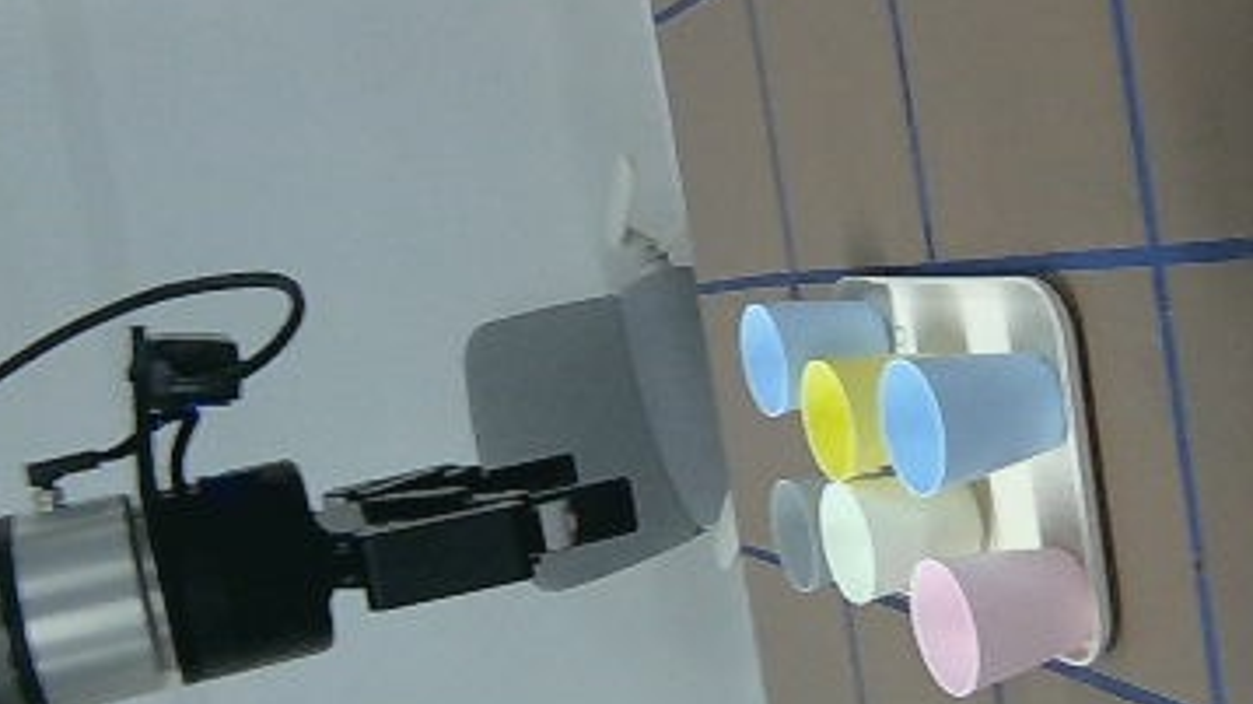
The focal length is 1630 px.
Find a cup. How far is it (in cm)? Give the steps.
Location: (999, 614)
Opposite edges: (914, 638), (1087, 580)
Apparent span = √((1087 − 914)² + (638 − 580)²) = 182 px
Real span ≈ 10.4 cm
Distance = focal length × real span ÷ apparent span = 1630 × 10.4 ÷ 182 = 93.1 cm
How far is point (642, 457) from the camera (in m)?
2.40
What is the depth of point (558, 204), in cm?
262.9
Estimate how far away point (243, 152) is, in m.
2.49
